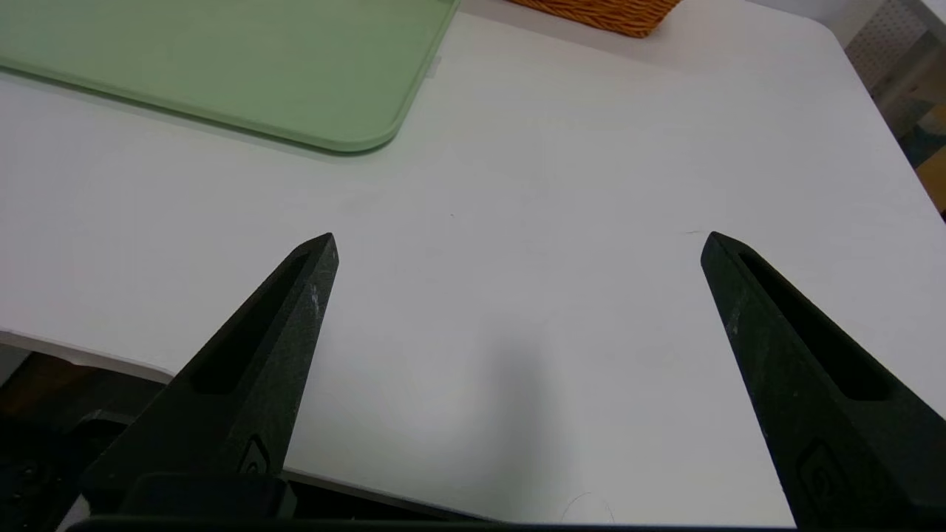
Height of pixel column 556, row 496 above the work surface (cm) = 0.0
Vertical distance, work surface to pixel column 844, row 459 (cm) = 13.9
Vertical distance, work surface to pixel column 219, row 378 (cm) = 12.0
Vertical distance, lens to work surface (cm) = 20.1
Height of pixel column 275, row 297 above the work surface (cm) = 11.6
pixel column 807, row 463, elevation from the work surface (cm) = 13.0
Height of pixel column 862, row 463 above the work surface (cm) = 14.2
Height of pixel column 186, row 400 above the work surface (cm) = 12.6
